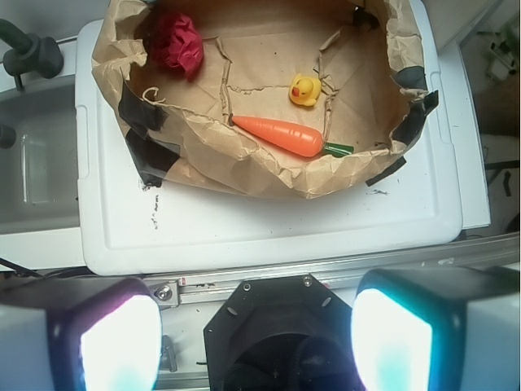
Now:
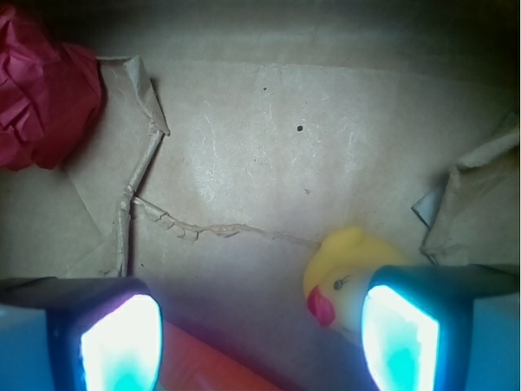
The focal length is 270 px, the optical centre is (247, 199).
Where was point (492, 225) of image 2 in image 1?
[336, 67]
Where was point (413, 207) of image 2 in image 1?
[313, 68]
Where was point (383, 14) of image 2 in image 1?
[292, 15]
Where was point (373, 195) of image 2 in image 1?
[301, 67]
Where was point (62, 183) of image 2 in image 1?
[191, 88]
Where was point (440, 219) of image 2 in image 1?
[321, 68]
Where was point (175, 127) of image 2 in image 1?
[233, 60]
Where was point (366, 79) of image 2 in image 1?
[291, 35]
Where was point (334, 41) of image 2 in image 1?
[280, 26]
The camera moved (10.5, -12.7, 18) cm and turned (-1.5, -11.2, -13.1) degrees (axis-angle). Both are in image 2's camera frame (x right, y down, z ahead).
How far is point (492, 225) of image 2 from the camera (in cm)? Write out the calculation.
Match in image 1: (336, 67)
Lens distortion: too large to triangulate
Depth by eye ≈ 7.7 cm
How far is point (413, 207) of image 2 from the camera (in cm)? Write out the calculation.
Match in image 1: (313, 68)
Lens distortion: small
With the camera's turn undone = (313, 68) rotated by (1.5, 11.2, 13.1) degrees = (406, 74)
Disparity in y = 74 - 207 = -133 px
Pixels from centre = 74 - 199 = -125 px
Depth = (focal length * move down - pixels from centre * move ahead) / disparity = (270 * (-12.7) - (-125) * 18) / (-133) = (-3429 - (-2250)) / (-133) = -1179 / (-133) = 8.9 cm
